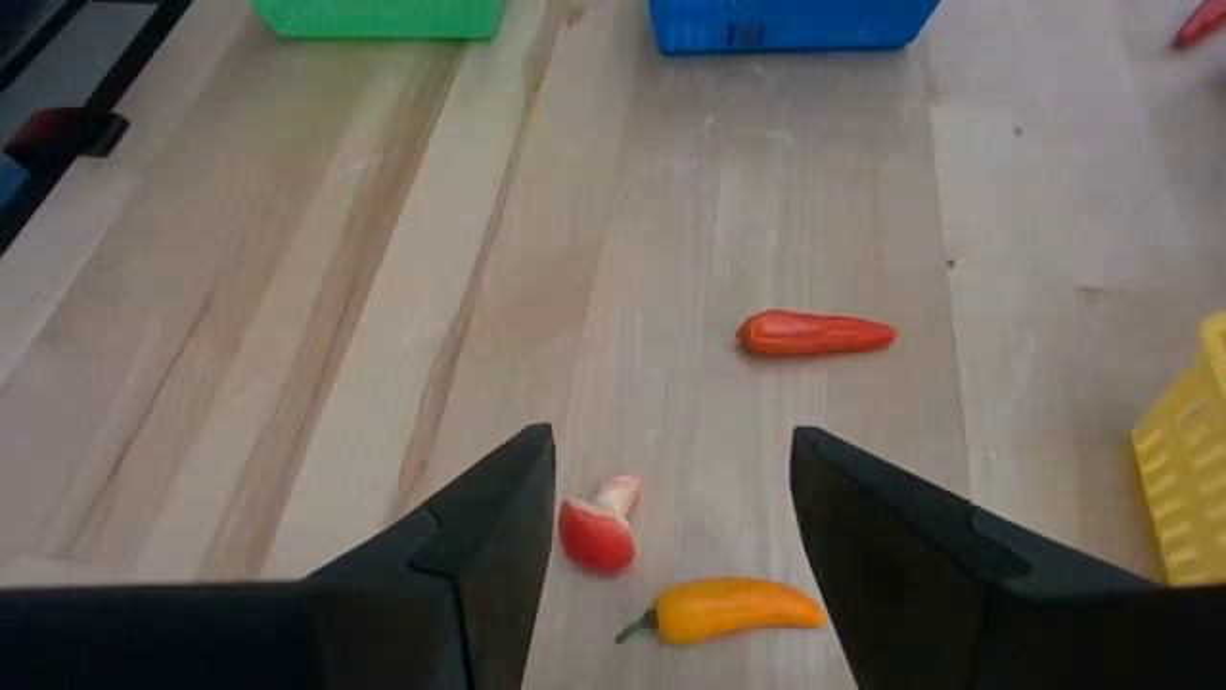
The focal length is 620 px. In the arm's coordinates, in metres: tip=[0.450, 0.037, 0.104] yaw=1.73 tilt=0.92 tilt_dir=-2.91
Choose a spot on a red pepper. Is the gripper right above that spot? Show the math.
Red pepper: pixel (818, 334)
Where the gripper would land: (677, 579)
Gap right in the picture ≈ 0.055 m
Gap up in the picture ≈ 0.081 m
Picture right, in the arm's axes = (cos(yaw), sin(yaw)) = (cos(1.73), sin(1.73)) = (-0.159, 0.987)
Picture up, in the arm's axes = (-sin(yaw), cos(yaw)) = (-0.987, -0.159)
Move = gap right × picture right + gap up × picture up = 0.055 × (-0.159, 0.987) + 0.081 × (-0.987, -0.159) = (-0.089, 0.041) m
Target = tip + move = (0.450, 0.037) + (-0.089, 0.041) = (0.361, 0.078) m
Length of the move = √((-0.089)² + 0.041²) = 0.098 m
Lined up (within 0.02 m)? 0.098 ≥ 0.02, so no
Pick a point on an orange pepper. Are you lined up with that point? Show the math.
Orange pepper: pixel (738, 612)
Where the gripper would land: (677, 579)
Gap right in the picture ≈ 0.017 m
Gap up in the picture ≈ -0.012 m
Picture right, in the arm's axes = (cos(yaw), sin(yaw)) = (cos(1.73), sin(1.73)) = (-0.159, 0.987)
Picture up, in the arm's axes = (-sin(yaw), cos(yaw)) = (-0.987, -0.159)
Move = gap right × picture right + gap up × picture up = 0.017 × (-0.159, 0.987) + (-0.012) × (-0.987, -0.159) = (0.009, 0.019) m
Target = tip + move = (0.450, 0.037) + (0.009, 0.019) = (0.459, 0.056) m
Length of the move = √(0.009² + 0.019²) = 0.021 m
Lined up (within 0.02 m)? 0.021 ≥ 0.02, so no
